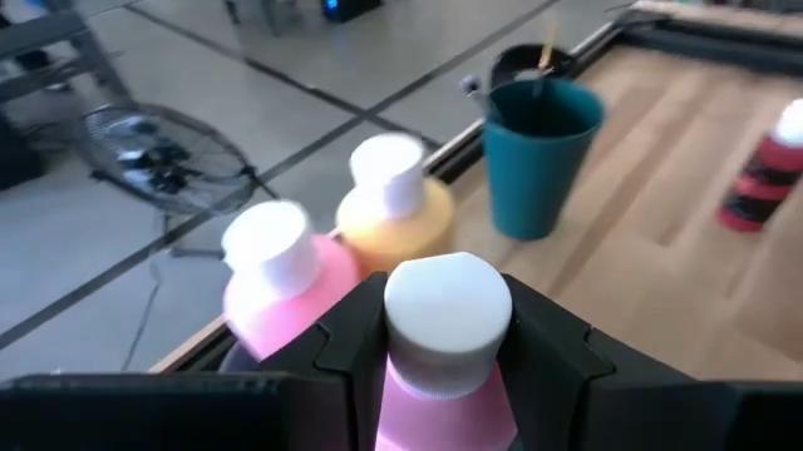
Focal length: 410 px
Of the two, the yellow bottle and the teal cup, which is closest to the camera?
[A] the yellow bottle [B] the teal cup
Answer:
[A] the yellow bottle
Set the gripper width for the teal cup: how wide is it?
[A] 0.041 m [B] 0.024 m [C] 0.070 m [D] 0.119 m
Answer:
[C] 0.070 m
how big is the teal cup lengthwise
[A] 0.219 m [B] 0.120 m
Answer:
[B] 0.120 m
